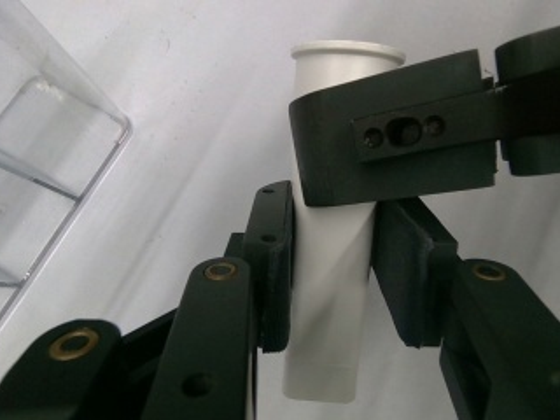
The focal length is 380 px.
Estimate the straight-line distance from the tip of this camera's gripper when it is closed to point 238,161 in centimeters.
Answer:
7.7

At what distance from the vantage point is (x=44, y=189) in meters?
0.173

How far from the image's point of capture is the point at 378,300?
0.158 metres

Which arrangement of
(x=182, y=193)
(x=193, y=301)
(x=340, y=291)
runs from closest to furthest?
(x=193, y=301)
(x=340, y=291)
(x=182, y=193)

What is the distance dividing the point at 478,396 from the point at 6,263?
0.592 ft

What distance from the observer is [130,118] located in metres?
0.181

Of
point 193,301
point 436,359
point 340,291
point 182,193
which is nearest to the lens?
point 193,301

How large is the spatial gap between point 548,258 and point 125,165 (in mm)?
193

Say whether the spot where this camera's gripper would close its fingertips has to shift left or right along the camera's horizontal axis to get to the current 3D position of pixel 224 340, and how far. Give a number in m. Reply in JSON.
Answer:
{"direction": "left", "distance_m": 0.025}

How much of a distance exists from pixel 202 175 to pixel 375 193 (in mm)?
120

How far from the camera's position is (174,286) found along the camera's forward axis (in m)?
0.163

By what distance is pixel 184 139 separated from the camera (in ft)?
0.582

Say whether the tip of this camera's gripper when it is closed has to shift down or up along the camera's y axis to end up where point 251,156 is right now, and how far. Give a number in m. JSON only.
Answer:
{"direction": "up", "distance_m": 0.032}

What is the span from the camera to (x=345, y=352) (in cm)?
9.9

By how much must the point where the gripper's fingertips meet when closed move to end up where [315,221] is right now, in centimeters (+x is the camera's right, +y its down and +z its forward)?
(-0.9, -0.5, -2.1)

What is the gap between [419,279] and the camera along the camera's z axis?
7.4 cm

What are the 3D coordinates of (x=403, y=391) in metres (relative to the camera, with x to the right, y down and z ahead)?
(0.050, 0.073, 0.149)

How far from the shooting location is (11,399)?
5.0cm

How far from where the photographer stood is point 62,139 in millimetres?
178

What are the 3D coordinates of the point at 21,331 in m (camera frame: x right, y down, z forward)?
(-0.105, 0.050, 0.162)

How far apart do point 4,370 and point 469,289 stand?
0.588 ft

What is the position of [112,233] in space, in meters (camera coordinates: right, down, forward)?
(-0.072, 0.010, 0.169)

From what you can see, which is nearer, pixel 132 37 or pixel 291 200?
pixel 291 200

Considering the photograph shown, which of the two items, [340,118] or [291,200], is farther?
[291,200]

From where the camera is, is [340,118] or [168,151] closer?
[340,118]

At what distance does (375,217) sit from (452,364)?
0.119 ft

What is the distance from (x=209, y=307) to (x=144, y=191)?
4.82 inches
